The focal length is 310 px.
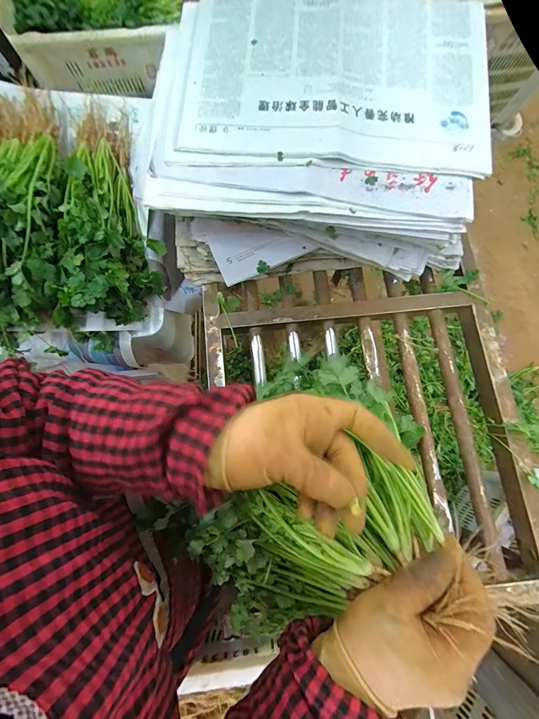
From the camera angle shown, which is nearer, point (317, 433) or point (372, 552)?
point (317, 433)

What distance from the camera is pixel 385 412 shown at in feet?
1.05

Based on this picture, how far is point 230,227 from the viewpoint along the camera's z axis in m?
0.45

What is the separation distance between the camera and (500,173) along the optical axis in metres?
1.57

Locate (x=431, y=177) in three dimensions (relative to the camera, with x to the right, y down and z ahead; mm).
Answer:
(202, -226, 384)

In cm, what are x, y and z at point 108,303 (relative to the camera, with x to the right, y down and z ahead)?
(-22.8, -7.9, 42.5)

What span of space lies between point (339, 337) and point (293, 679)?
3.869ft

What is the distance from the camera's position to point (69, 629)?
0.18 meters

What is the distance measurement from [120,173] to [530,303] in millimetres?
1733

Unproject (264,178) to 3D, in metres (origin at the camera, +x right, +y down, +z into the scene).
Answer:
(-0.006, -0.221, 0.374)

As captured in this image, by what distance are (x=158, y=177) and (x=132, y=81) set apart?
68.2 centimetres

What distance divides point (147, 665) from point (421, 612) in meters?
0.20

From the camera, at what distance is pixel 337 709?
19.6 cm

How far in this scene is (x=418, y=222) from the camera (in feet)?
1.26

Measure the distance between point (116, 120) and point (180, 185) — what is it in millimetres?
255

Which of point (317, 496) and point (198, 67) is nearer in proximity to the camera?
point (317, 496)

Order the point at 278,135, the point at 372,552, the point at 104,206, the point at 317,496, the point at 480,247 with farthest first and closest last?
the point at 480,247, the point at 104,206, the point at 278,135, the point at 372,552, the point at 317,496

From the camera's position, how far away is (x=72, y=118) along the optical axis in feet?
1.58

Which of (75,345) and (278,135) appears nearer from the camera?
(278,135)

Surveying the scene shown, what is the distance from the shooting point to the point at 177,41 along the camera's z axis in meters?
0.42

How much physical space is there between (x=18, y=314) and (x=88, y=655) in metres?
0.37

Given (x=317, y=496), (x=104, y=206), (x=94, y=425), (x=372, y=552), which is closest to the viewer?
(x=317, y=496)

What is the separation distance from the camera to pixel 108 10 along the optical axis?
2.758 feet
